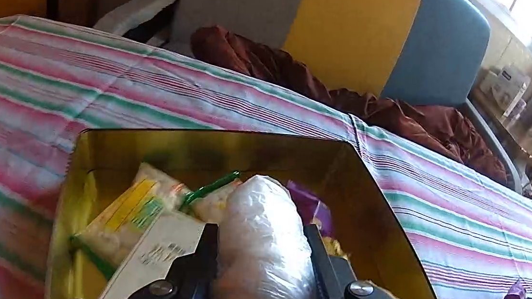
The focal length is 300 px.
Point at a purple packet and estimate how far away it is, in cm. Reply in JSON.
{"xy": [313, 211], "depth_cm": 25.0}
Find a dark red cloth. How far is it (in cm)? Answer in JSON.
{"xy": [440, 129], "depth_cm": 62.6}
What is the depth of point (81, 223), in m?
0.21
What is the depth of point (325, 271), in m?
0.09
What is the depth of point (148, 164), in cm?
25.5
